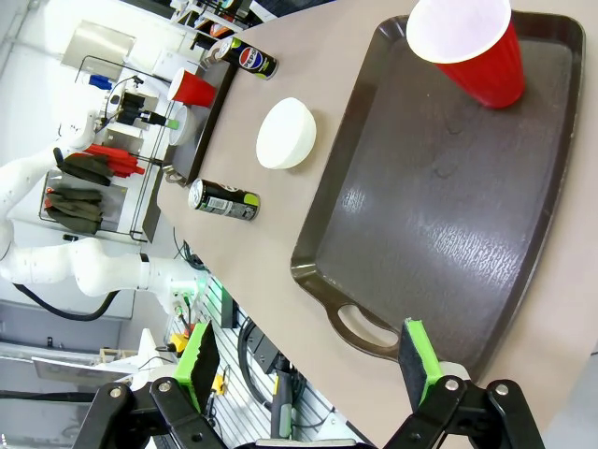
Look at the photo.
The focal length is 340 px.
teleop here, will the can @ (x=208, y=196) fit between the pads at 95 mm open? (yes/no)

Yes

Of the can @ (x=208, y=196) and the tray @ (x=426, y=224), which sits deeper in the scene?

The can

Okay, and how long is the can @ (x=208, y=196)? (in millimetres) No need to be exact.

120 mm

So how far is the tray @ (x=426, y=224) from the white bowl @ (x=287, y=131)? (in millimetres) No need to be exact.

249 mm

